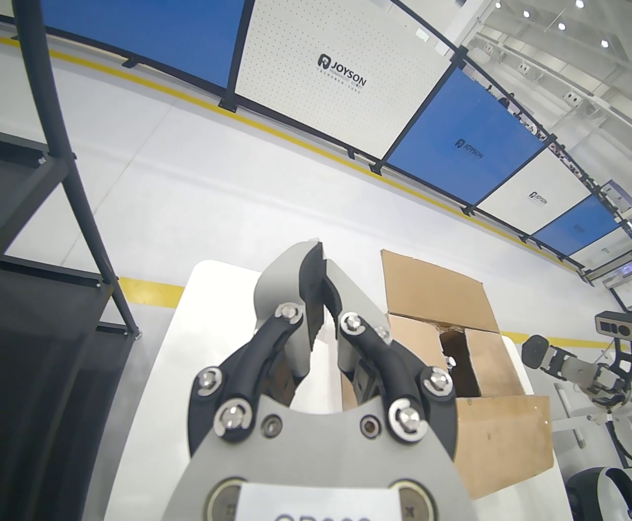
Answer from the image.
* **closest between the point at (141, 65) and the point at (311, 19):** the point at (311, 19)
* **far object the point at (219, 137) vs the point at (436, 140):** the point at (436, 140)
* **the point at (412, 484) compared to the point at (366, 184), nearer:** the point at (412, 484)
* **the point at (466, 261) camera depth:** 2.2 m
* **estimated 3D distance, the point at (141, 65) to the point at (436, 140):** 2.6 m
